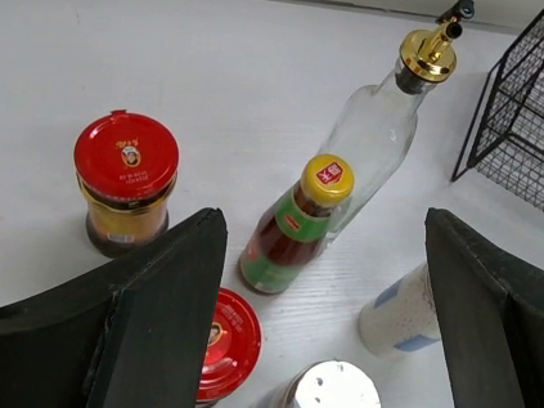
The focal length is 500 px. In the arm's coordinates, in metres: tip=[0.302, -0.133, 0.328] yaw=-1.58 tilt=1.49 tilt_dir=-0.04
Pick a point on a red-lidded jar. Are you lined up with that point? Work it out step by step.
Red-lidded jar: at (125, 149)
Spot straight below the gripper: (228, 357)
Error right in the image ≈ -0.085 m
Error up in the image ≈ 0.123 m
Image right, in the arm's axes = (cos(yaw), sin(yaw)) = (cos(-1.58), sin(-1.58)) = (-0.009, -1.000)
Image up, in the arm's axes = (-sin(yaw), cos(yaw)) = (1.000, -0.009)
Move = error right × image right + error up × image up = -0.085 × (-0.009, -1.000) + 0.123 × (1.000, -0.009) = (0.124, 0.084) m
Goal = tip + move = (0.302, -0.133) + (0.124, 0.084) = (0.426, -0.049) m
Length of the move = √(0.124² + 0.084²) = 0.150 m
Lined up (within 0.02 m)? 0.150 ≥ 0.02, so no
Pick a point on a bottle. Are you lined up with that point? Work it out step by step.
Bottle: at (287, 238)
Spot straight below the gripper: (228, 357)
Error right in the image ≈ 0.033 m
Error up in the image ≈ 0.086 m
Image right, in the arm's axes = (cos(yaw), sin(yaw)) = (cos(-1.58), sin(-1.58)) = (-0.009, -1.000)
Image up, in the arm's axes = (-sin(yaw), cos(yaw)) = (1.000, -0.009)
Move = error right × image right + error up × image up = 0.033 × (-0.009, -1.000) + 0.086 × (1.000, -0.009) = (0.086, -0.034) m
Goal = tip + move = (0.302, -0.133) + (0.086, -0.034) = (0.388, -0.167) m
Length of the move = √(0.086² + (-0.034)²) = 0.092 m
Lined up (within 0.02 m)? 0.092 ≥ 0.02, so no
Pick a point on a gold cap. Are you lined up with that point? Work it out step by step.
Gold cap: at (328, 180)
Spot straight below the gripper: (228, 357)
Error right in the image ≈ 0.041 m
Error up in the image ≈ 0.095 m
Image right, in the arm's axes = (cos(yaw), sin(yaw)) = (cos(-1.58), sin(-1.58)) = (-0.009, -1.000)
Image up, in the arm's axes = (-sin(yaw), cos(yaw)) = (1.000, -0.009)
Move = error right × image right + error up × image up = 0.041 × (-0.009, -1.000) + 0.095 × (1.000, -0.009) = (0.095, -0.042) m
Goal = tip + move = (0.302, -0.133) + (0.095, -0.042) = (0.397, -0.175) m
Length of the move = √(0.095² + (-0.042)²) = 0.104 m
Lined up (within 0.02 m)? 0.104 ≥ 0.02, so no
